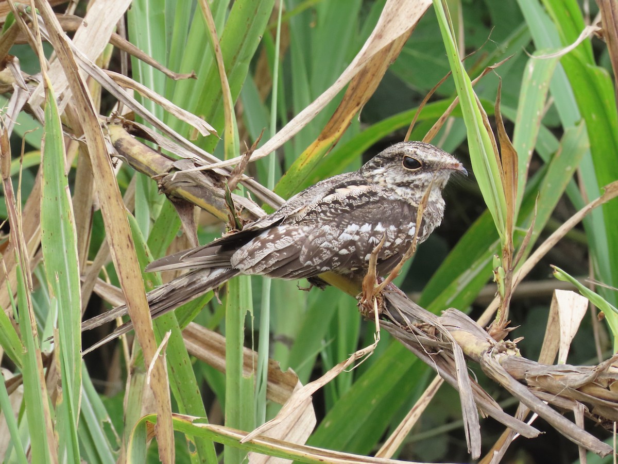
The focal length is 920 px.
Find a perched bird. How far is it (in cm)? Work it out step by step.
Position in the image: (320, 228)
Endpoints: (82, 327), (465, 172)
Size in the image = sqrt((465 - 82)**2 + (327 - 172)**2) = 413 px
Actual size ~ 25.0 cm
Distance from the camera = focal length * actual size / size in the image = 920 * 25.0 / 413 = 55.7 cm
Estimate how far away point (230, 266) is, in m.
0.505
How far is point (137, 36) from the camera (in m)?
0.521
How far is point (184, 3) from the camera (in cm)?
51.8
